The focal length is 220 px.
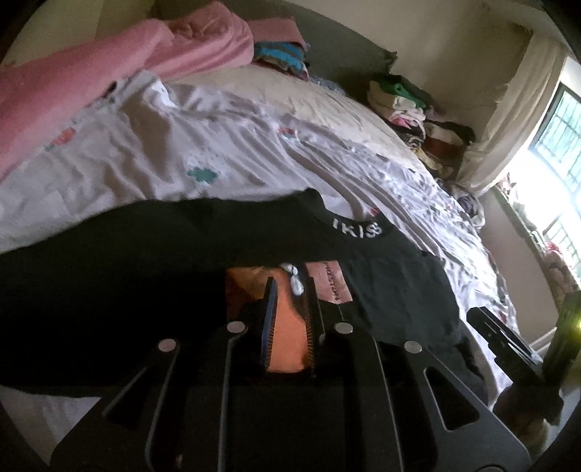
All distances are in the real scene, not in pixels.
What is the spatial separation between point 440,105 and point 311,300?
211.5 centimetres

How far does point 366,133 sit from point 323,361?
0.962m

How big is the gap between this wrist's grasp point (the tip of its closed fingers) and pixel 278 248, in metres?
0.078

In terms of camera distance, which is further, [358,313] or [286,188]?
[286,188]

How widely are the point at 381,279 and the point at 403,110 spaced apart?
61.77 inches

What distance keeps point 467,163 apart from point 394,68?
1.139 metres

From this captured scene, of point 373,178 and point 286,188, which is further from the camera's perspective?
point 373,178

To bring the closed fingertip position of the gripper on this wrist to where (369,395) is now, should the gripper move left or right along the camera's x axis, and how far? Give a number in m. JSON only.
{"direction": "right", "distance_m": 0.022}

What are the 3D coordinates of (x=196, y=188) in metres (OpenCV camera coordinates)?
(-0.101, -0.046, 0.224)

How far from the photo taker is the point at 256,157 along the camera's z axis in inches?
12.50

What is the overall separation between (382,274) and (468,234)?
56.4 centimetres

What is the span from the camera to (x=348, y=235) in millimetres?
269

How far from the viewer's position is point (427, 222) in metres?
0.450

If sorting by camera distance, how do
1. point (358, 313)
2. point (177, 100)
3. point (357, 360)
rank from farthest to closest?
1. point (177, 100)
2. point (358, 313)
3. point (357, 360)

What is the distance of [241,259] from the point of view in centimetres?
17.8

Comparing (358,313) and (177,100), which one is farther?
(177,100)

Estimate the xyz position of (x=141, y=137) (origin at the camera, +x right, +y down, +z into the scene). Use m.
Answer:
(-0.223, -0.141, 0.259)

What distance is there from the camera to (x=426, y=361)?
0.057 meters

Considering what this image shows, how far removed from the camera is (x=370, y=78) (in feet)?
4.948

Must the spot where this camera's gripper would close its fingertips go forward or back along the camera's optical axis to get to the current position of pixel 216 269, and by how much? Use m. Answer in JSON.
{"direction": "forward", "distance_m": 0.032}

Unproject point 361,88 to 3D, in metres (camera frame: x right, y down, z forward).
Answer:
(0.611, -1.222, 1.566)

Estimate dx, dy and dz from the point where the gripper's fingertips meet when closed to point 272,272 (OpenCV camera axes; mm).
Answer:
(-15, -1, 51)

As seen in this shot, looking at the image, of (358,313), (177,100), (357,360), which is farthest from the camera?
(177,100)

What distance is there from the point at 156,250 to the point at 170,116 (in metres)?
0.242

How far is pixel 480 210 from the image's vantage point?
4.168 ft

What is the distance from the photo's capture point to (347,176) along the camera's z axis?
0.413 meters

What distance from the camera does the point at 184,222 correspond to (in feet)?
0.579
